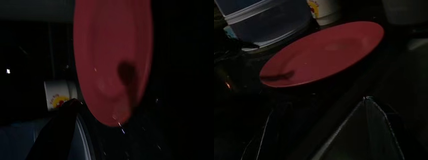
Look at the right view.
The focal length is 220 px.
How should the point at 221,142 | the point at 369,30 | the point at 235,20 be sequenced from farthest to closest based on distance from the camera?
the point at 235,20, the point at 369,30, the point at 221,142

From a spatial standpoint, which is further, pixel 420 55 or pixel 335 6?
pixel 335 6

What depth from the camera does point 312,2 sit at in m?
0.55

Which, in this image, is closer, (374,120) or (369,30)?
(374,120)

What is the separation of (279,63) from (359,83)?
0.18 meters

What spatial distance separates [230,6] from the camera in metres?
0.51

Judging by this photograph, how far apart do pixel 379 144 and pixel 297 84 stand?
21.6cm

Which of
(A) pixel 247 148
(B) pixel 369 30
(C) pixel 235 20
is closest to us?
(A) pixel 247 148

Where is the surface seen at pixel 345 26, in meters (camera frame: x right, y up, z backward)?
(0.047, 0.104, -0.417)

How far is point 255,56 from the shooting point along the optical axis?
508 mm

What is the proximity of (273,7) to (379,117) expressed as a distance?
493mm

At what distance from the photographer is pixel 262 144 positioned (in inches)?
2.94

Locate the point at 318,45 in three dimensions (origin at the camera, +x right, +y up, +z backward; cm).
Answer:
(-0.5, 6.9, -43.0)

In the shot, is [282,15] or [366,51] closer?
[366,51]

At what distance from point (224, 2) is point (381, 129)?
0.54 metres

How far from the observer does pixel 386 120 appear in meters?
0.09

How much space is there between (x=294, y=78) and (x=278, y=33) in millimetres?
263

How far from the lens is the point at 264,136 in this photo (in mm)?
78

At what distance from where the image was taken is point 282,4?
52.6 centimetres

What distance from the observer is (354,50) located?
0.34m

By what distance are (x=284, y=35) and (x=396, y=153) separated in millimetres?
514

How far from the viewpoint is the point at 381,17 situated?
0.44 m

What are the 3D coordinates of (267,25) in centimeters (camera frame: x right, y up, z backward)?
(-13.5, 13.8, -54.1)
